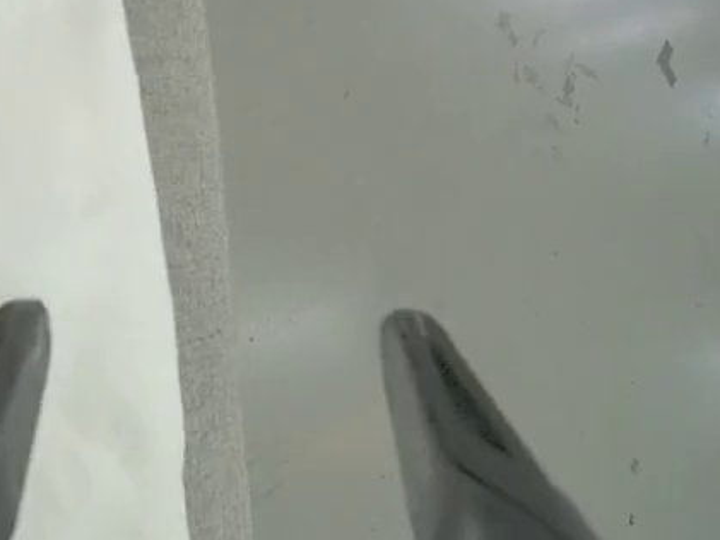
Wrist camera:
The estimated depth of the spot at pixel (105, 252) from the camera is seven inches.
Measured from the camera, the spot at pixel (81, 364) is seven inches away.
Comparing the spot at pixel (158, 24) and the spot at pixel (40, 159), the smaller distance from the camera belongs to the spot at pixel (40, 159).
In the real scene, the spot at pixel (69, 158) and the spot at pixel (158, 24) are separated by two inches, point to point.
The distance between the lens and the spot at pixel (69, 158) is seven inches.
